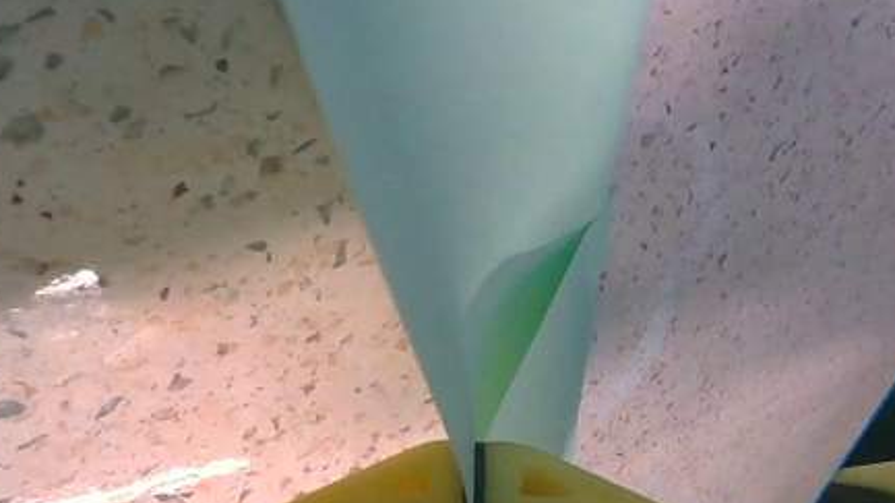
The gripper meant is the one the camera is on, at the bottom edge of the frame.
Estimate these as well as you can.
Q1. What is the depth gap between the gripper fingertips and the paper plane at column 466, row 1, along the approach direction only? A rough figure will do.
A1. Roughly 4 cm

